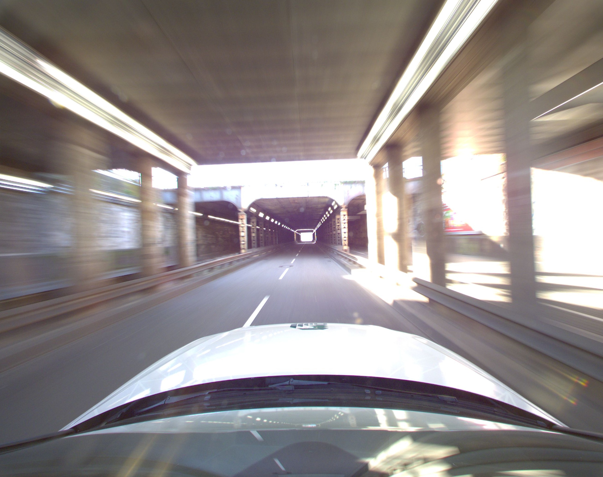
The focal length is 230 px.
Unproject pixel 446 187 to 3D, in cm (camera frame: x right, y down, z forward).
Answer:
(294, -103, 472)

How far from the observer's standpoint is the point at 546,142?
9.01 feet

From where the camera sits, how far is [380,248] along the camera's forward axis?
8.73 meters

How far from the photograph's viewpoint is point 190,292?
290 inches

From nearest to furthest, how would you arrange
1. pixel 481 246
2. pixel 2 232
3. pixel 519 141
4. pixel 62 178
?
pixel 519 141
pixel 62 178
pixel 2 232
pixel 481 246

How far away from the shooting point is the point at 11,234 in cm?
840

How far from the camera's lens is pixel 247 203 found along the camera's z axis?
1756 centimetres

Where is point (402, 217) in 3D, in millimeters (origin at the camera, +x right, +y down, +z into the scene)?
(2875, -578, 6719)

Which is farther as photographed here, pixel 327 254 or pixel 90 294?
pixel 327 254

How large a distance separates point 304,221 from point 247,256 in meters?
26.5

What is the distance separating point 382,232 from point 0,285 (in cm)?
1393

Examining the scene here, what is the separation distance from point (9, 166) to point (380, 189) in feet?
46.5

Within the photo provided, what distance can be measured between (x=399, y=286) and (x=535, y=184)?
3903 millimetres

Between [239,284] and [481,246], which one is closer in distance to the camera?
[239,284]

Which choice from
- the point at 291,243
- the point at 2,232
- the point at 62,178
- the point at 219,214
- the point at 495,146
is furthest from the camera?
the point at 291,243

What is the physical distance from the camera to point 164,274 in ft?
22.6

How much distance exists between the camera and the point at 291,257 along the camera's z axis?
64.5 feet

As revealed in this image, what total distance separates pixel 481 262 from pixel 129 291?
40.2ft

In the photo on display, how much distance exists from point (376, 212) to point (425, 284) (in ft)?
16.2

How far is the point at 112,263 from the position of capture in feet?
41.4

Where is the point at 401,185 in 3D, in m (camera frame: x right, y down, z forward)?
(2.86, -1.50, 6.72)

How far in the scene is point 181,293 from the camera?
7082 millimetres

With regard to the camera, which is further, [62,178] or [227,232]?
[227,232]
